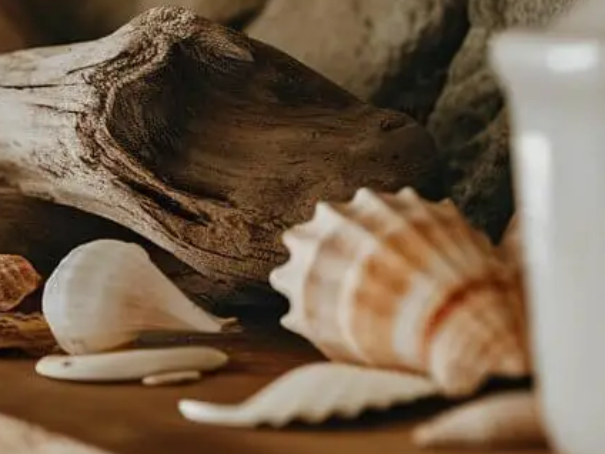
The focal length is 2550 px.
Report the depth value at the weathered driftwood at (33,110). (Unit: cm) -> around 109.0 centimetres
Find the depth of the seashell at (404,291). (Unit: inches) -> around 35.4 inches
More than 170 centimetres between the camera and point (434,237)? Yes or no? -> no
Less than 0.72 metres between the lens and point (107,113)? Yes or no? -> no
